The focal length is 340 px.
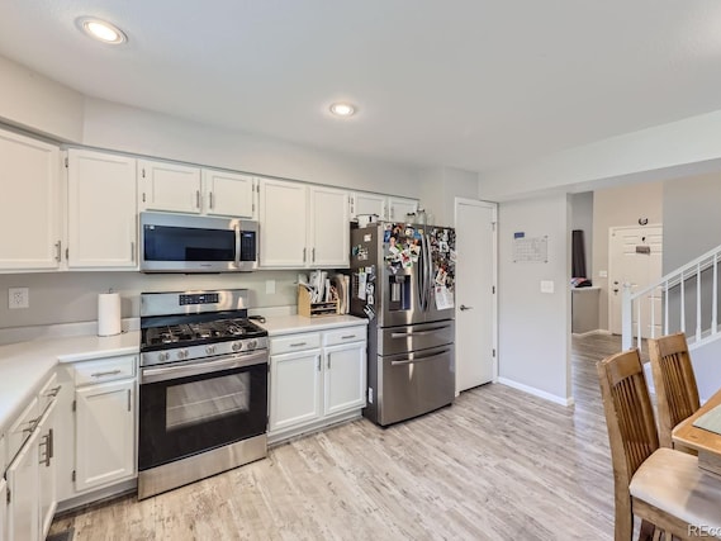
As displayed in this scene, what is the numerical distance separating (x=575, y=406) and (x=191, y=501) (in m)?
3.43

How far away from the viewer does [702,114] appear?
2267mm

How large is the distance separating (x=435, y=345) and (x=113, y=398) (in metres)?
2.47

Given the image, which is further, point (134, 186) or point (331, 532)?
point (134, 186)

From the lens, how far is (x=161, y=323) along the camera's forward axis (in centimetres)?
255

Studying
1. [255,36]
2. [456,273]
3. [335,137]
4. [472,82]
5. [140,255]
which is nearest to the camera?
[255,36]

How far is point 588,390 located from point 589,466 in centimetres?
166

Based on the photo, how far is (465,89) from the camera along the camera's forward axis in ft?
6.61

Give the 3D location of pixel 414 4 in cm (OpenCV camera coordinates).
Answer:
(22, -106, 137)

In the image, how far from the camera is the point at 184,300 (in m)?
2.65

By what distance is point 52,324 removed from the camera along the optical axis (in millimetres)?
2282

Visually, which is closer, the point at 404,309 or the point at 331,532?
the point at 331,532

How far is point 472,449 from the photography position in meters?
2.64

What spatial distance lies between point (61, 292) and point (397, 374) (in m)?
2.54

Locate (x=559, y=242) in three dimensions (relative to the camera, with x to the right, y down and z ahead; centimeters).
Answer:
(199, -28, 340)

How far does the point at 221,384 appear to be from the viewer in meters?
2.31

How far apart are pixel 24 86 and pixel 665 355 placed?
3641 mm

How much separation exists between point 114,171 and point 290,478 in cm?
235

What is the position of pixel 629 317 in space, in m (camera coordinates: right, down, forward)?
(2.85, 0.50, 3.60)

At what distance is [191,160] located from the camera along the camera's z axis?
2550mm

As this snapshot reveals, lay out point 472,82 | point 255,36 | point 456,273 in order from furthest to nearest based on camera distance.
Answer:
point 456,273 → point 472,82 → point 255,36

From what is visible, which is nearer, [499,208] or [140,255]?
[140,255]

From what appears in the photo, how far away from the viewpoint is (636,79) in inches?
74.0
